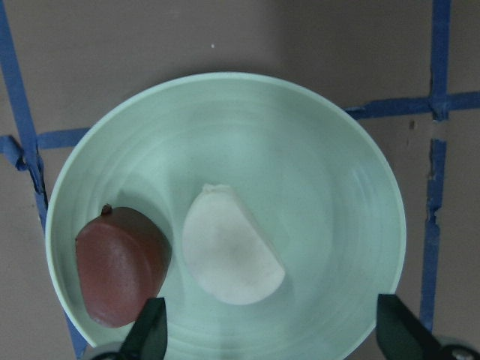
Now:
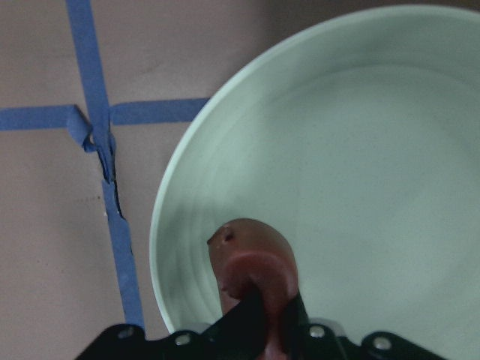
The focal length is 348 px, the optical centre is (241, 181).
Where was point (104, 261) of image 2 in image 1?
[41, 257]
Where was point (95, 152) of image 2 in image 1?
[27, 170]
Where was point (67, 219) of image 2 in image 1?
[9, 224]
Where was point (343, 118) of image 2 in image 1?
[214, 137]
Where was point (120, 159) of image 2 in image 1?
[47, 175]
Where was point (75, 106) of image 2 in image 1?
[10, 136]
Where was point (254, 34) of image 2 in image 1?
[141, 77]
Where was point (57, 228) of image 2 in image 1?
[2, 232]
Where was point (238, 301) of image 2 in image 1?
moved
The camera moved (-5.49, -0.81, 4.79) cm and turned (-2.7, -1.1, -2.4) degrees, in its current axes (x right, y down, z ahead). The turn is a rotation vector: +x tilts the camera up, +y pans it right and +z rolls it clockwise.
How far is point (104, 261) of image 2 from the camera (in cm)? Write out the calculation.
In image 1: (41, 257)
Lens distortion: small
Without the rotation = (41, 257) rotated by (2.7, 1.1, 2.4) degrees = (49, 231)
Disparity in x = 49 - 104 = -55 px
Pixels from centre = 49 - 241 = -192 px
Depth = (focal length · move right - pixels from centre · move ahead) / disparity = (348 · (-5.49) - (-192) · 4.79) / (-55) = (-1910.52 - (-919.68)) / (-55) = -990.84 / (-55) = 18.0 cm
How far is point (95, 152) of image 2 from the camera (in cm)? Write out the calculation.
In image 1: (27, 170)
Lens distortion: small
Without the rotation = (27, 170) rotated by (2.7, 1.1, 2.4) degrees = (36, 145)
Disparity in x = 36 - 95 = -59 px
Pixels from centre = 36 - 241 = -205 px
Depth = (focal length · move right - pixels from centre · move ahead) / disparity = (348 · (-5.49) - (-205) · 4.79) / (-59) = (-1910.52 - (-981.95)) / (-59) = -928.57 / (-59) = 15.7 cm
